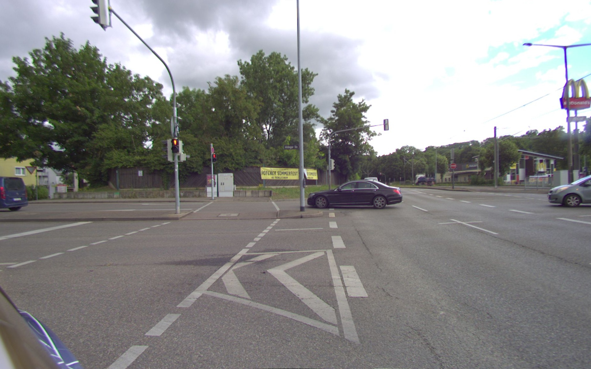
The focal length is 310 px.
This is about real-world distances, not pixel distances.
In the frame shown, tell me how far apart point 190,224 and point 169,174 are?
1384 cm

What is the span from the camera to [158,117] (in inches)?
1088

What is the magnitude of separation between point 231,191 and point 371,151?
23961 millimetres

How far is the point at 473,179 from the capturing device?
226 feet

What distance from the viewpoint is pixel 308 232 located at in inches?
358

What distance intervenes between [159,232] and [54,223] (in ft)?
18.5

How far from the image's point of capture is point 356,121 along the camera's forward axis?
126ft

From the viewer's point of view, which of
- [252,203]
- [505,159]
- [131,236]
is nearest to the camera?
[131,236]

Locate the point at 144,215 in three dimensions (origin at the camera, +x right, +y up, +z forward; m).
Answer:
(-6.22, -1.32, 13.03)

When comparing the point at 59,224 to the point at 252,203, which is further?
the point at 252,203

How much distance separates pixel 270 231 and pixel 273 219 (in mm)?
3069

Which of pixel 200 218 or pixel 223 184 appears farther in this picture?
pixel 223 184

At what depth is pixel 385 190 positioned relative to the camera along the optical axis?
50.9 ft

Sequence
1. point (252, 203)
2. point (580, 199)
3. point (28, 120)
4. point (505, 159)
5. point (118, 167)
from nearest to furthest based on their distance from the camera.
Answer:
point (580, 199), point (252, 203), point (118, 167), point (28, 120), point (505, 159)

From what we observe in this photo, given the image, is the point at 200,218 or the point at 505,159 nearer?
the point at 200,218

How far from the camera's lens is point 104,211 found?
15738 millimetres

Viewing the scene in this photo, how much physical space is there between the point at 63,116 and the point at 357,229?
95.6ft

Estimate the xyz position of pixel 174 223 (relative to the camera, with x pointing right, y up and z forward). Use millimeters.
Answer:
(-4403, -1478, 11605)

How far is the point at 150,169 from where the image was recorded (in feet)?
79.0

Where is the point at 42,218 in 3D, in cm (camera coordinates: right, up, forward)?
(-992, -136, 1226)

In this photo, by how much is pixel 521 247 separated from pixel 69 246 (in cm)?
1025

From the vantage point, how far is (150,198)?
2326 cm

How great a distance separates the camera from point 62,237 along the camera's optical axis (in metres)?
8.82
